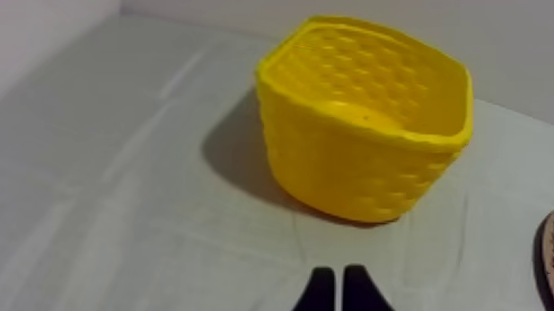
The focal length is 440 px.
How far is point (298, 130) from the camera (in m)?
0.339
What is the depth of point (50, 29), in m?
0.480
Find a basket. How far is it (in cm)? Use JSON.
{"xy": [367, 97], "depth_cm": 54.1}
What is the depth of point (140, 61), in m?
0.538
